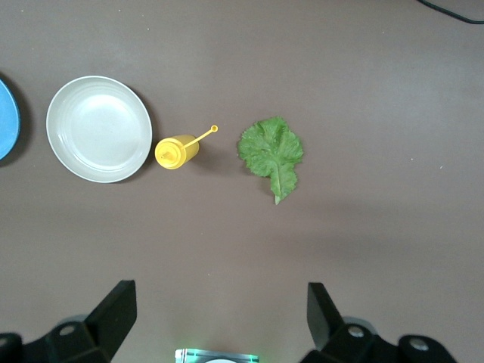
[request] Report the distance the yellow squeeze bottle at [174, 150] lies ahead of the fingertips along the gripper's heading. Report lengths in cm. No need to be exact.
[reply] 28 centimetres
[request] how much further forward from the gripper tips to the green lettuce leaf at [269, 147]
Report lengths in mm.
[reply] 415 millimetres
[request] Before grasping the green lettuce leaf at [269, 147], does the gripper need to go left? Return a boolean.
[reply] False
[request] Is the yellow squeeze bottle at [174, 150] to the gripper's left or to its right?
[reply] Left
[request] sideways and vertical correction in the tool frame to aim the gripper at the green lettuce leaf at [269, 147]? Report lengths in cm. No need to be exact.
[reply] Right by 6 centimetres and up by 8 centimetres
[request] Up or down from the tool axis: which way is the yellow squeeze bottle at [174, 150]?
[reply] Up
